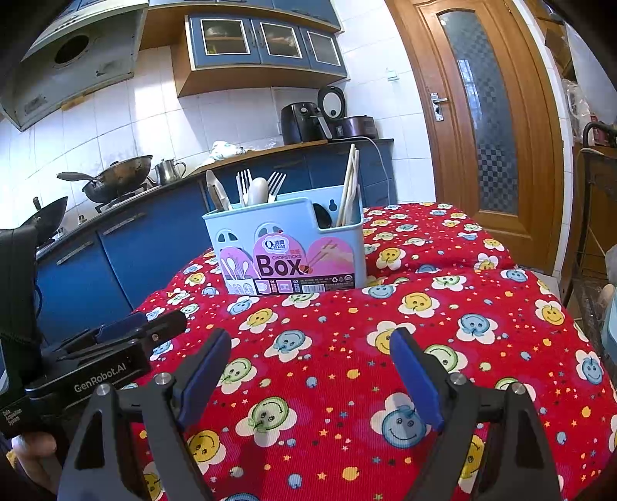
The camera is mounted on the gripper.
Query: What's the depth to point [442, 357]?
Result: 14.1 cm
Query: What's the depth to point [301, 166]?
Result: 94.2 cm
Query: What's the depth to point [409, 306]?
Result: 20.2 cm
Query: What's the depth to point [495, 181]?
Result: 96.3 cm
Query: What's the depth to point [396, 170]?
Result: 144.0 cm
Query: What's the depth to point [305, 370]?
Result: 16.7 cm
